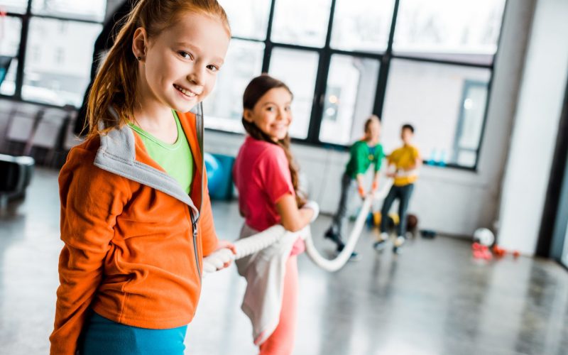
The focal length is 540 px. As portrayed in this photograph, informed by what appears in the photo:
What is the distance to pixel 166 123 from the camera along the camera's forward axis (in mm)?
1047

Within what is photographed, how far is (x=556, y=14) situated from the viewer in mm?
6512

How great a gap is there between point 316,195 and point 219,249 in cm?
659

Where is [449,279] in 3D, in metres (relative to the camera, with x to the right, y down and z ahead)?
(1.44, 0.89, 4.68)

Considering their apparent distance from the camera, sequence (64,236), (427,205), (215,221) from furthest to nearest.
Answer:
1. (427,205)
2. (215,221)
3. (64,236)

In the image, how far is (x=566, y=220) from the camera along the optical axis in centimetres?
635

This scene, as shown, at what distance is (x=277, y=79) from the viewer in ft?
6.02

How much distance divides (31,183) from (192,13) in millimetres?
6112

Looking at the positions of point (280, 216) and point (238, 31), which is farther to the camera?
point (238, 31)

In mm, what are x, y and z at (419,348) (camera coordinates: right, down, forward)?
(742, 937, 2953)

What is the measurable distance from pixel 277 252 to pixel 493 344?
204cm

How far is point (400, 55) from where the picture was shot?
776cm

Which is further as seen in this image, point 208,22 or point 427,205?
point 427,205

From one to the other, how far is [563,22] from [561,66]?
53 centimetres

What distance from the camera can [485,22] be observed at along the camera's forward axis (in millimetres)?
7602

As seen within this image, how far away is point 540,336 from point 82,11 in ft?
26.9

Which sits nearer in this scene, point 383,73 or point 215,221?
point 215,221

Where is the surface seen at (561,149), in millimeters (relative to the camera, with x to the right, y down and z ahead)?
(3327, -336, 6445)

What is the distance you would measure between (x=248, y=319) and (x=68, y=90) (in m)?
7.29

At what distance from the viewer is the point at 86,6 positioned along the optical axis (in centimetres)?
884

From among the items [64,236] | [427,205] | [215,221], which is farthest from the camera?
[427,205]

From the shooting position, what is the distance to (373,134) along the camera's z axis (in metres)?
5.04

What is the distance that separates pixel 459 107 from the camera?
7738mm
